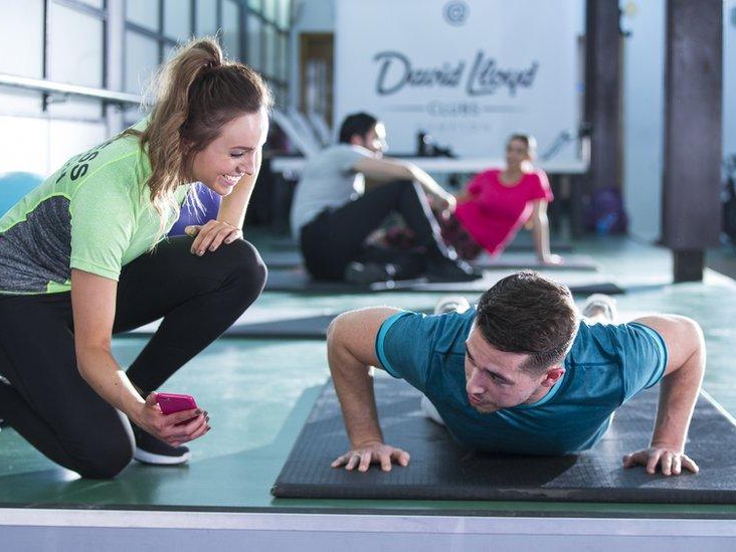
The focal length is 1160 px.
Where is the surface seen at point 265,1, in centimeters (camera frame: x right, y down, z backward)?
(-118, -317, -1341)

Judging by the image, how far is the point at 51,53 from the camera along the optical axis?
6333mm

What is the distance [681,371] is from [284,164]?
7676 mm

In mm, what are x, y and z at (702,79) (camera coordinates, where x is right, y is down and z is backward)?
(1821, -1068, -6251)

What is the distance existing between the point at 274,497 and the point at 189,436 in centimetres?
32

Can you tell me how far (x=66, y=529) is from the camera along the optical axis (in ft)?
6.71

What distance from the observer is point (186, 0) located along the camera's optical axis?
10206 mm

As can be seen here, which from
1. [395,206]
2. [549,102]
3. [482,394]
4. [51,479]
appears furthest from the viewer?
[549,102]

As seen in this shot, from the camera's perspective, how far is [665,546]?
1961mm

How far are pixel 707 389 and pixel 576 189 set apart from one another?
7.41m

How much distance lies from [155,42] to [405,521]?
7721 mm

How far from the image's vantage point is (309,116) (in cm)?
1387

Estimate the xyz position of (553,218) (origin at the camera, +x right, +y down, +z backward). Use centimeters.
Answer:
(204, -63, -1266)

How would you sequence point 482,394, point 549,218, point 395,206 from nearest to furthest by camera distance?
point 482,394, point 395,206, point 549,218

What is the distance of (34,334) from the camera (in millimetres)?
2216

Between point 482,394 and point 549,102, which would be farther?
point 549,102

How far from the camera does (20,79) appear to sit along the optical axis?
508 centimetres

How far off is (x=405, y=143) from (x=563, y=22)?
5.92ft

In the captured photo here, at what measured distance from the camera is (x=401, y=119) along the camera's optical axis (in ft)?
34.8

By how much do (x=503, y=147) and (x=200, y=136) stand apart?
868 centimetres

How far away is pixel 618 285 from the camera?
243 inches

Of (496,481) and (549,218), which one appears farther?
(549,218)

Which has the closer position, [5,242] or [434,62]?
[5,242]
